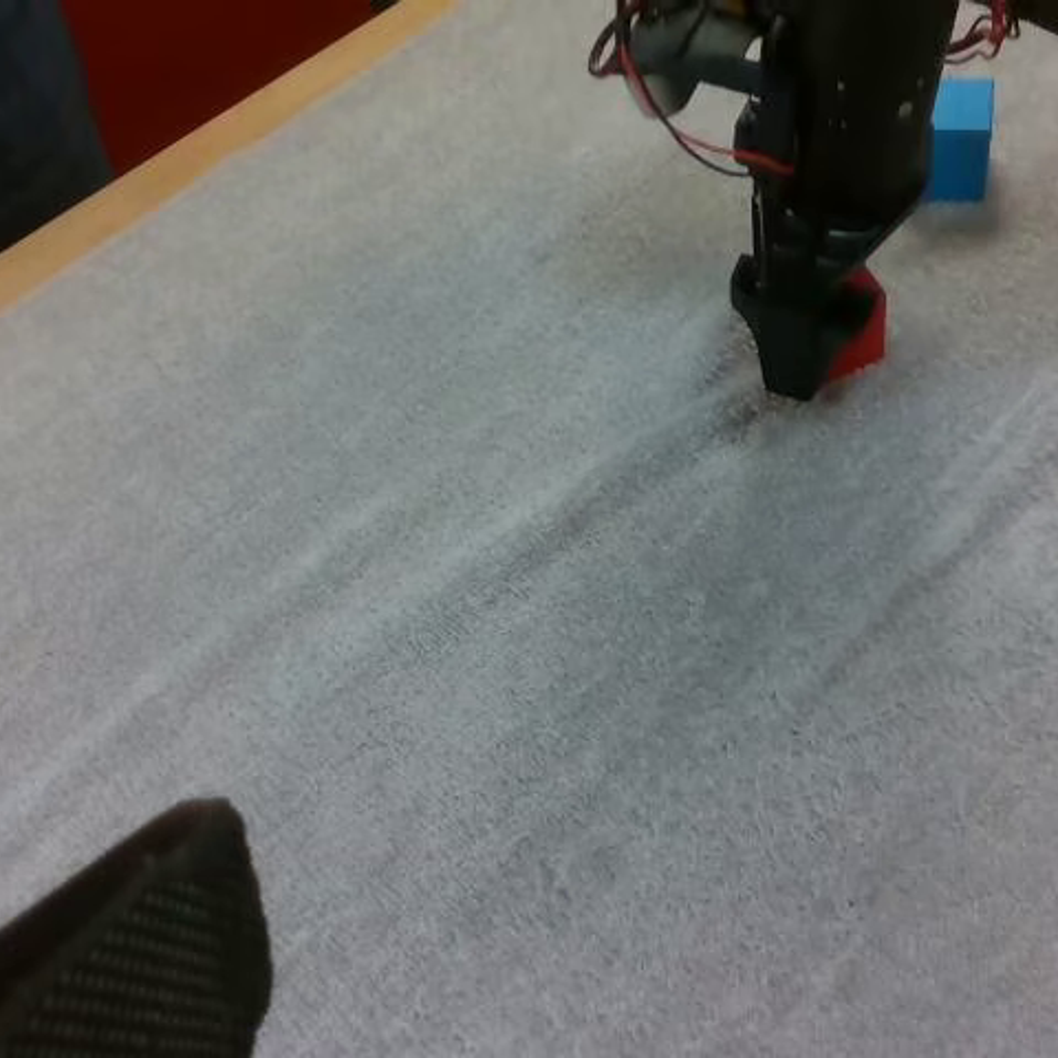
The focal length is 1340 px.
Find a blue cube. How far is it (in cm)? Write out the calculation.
Location: (962, 137)
Opposite edges: (954, 204), (966, 77)
Size in pixels = sqrt((966 - 954)^2 + (204 - 77)^2) = 128 px
Actual size: about 5.6 cm
Distance from the camera = focal length * actual size / size in pixels = 1340 * 5.6 / 128 = 58.6 cm
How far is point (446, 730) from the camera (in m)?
0.483
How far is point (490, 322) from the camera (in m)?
0.612
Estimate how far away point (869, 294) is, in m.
0.539
